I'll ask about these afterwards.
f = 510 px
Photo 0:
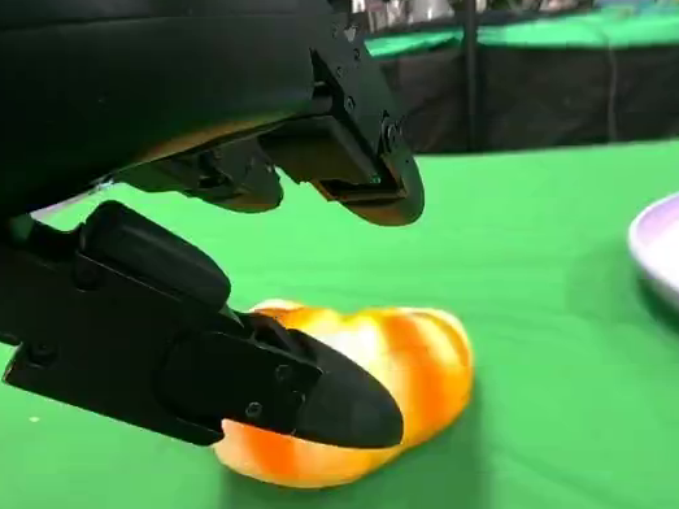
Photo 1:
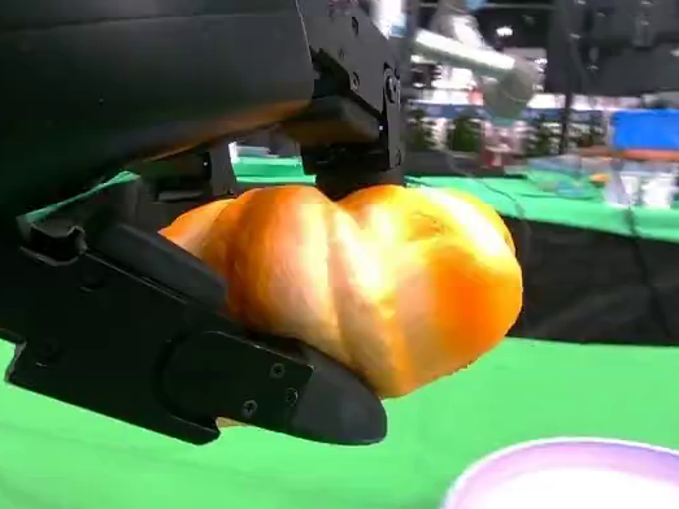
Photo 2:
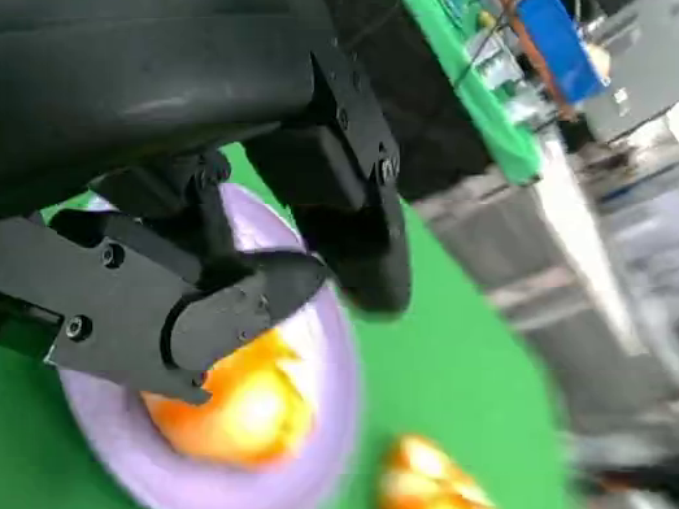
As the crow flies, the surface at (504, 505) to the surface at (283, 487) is 11.8 inches.
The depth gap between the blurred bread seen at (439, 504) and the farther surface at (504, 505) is 6.0 inches.
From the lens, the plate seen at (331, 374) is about 13.3 inches away.
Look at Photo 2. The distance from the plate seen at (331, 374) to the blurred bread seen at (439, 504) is 4.2 inches.
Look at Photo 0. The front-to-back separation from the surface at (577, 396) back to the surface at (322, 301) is 4.2 inches.
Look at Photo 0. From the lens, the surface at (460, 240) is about 14.6 inches away.
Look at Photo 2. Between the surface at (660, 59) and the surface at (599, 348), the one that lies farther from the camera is the surface at (599, 348).
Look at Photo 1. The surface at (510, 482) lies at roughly 10.5 inches from the camera.
